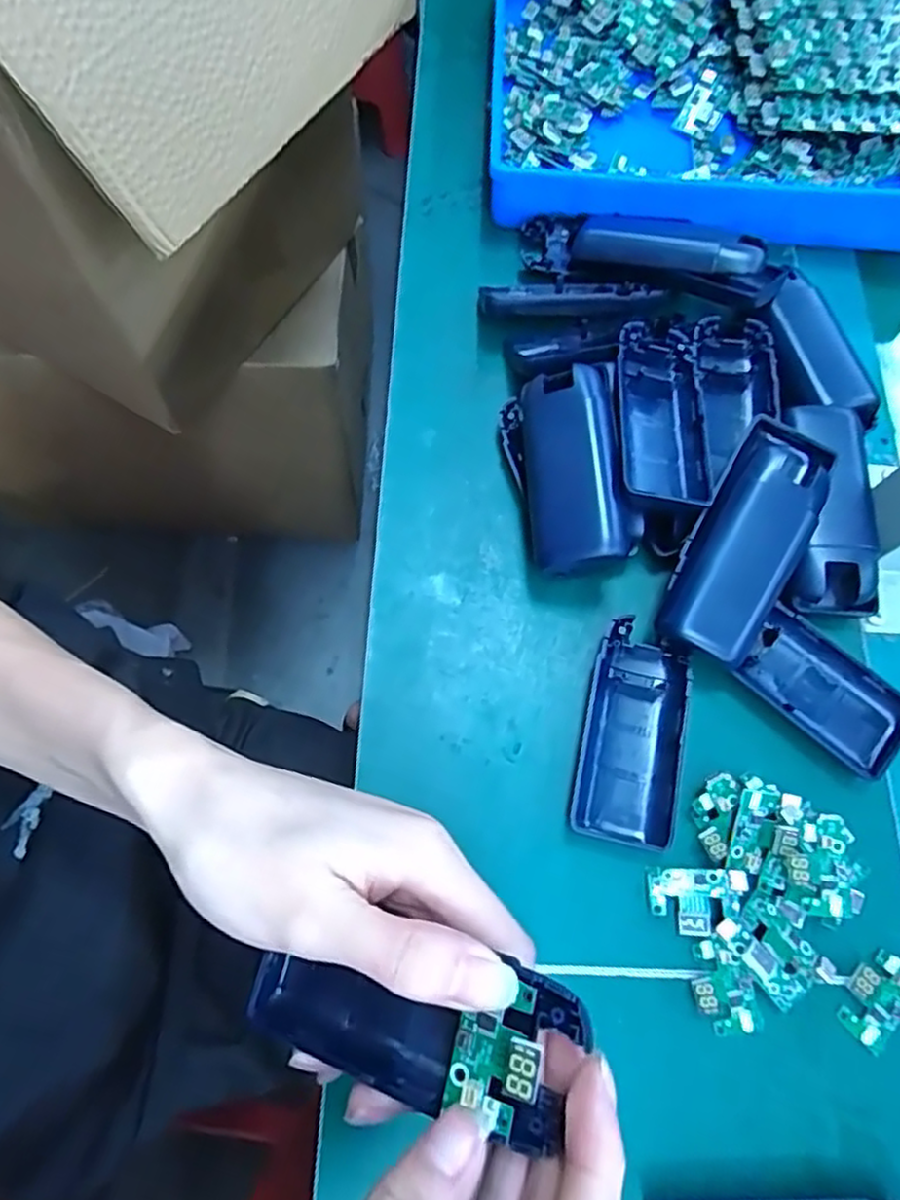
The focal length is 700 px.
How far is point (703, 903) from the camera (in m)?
0.29
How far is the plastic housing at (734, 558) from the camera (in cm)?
33.1
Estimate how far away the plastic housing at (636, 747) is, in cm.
32.2
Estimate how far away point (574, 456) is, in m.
0.33
